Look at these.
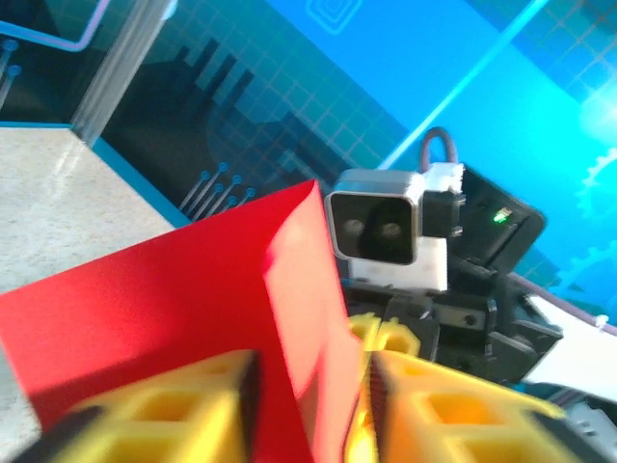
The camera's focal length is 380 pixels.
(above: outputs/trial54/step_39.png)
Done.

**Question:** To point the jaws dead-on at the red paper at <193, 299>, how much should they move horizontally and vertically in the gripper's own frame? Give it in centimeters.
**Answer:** left by 2.9 cm / up by 1.6 cm

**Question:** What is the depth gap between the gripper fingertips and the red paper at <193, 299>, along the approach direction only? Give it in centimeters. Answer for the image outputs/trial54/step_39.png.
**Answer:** 0.6 cm

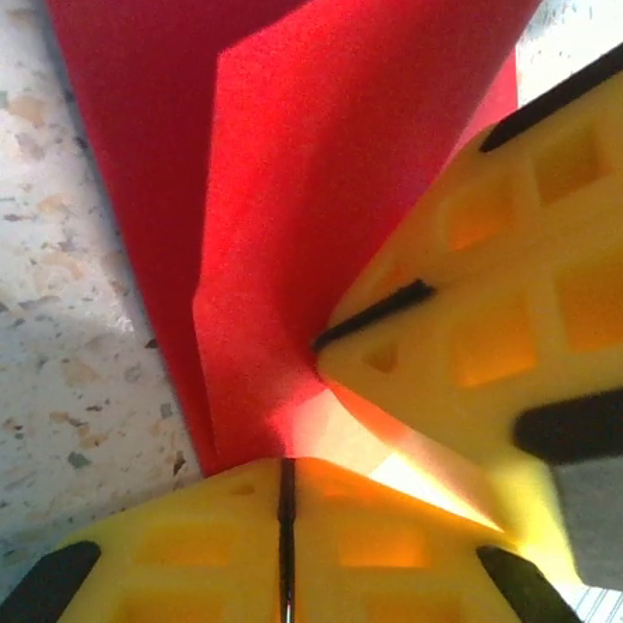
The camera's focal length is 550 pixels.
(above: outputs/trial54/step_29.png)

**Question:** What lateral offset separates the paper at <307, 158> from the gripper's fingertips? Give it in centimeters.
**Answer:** right by 0.3 cm

